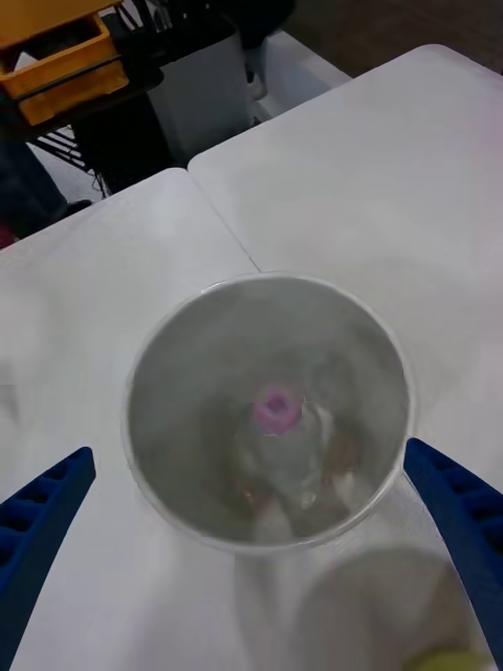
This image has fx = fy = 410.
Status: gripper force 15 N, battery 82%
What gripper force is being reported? 15 N
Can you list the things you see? I see a pale round bowl with a clear object with a pink part inside it, a white tabletop, my blue gripper fingers, an orange-yellow bin and some dark equipment in the background.
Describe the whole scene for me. I am looking down at a round, pale bowl on a white surface, with a blue gripper finger on either side of the view. Inside the bowl is a see-through object with a pink ring-like part. Behind the table there is an orange-yellow container, a gray box-like shape and some dark equipment.
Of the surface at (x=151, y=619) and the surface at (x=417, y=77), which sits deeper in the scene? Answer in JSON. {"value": "surface at (x=417, y=77)"}
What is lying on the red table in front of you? The table is white, not red.
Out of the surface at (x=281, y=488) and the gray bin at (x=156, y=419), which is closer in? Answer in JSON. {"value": "gray bin at (x=156, y=419)"}
